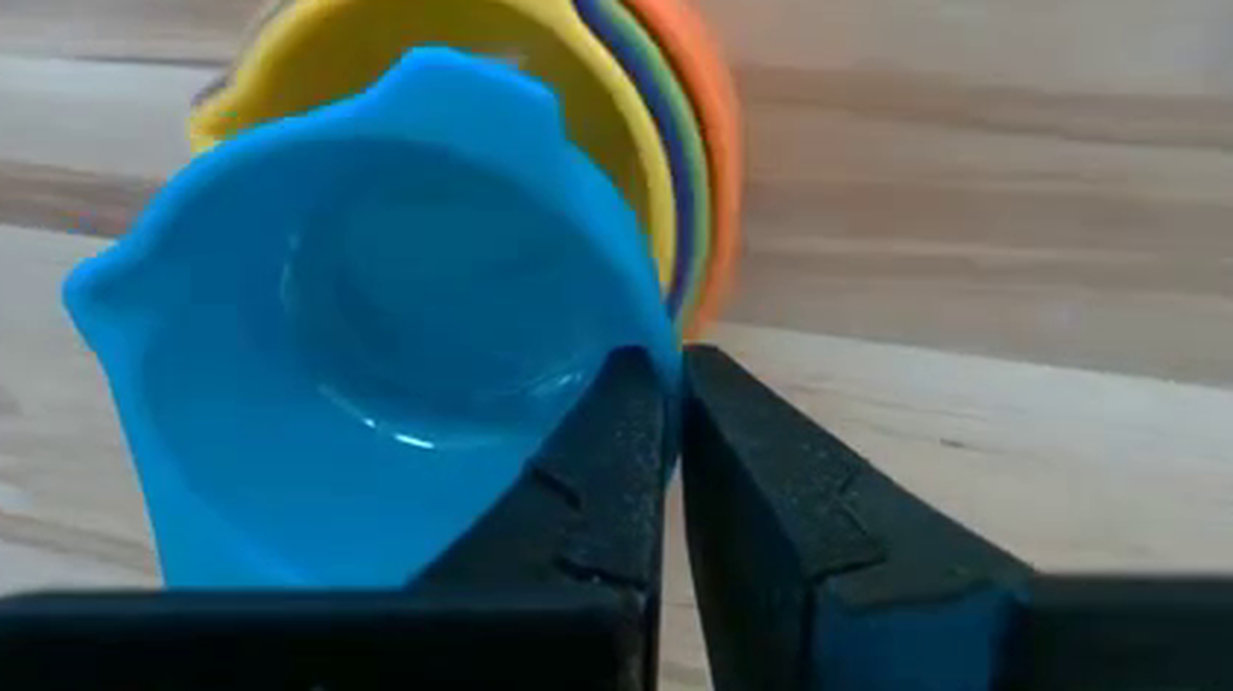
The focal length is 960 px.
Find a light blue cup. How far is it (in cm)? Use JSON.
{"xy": [361, 305], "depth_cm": 13.4}
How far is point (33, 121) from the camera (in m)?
0.23
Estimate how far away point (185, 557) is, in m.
0.12
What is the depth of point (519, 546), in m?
0.06
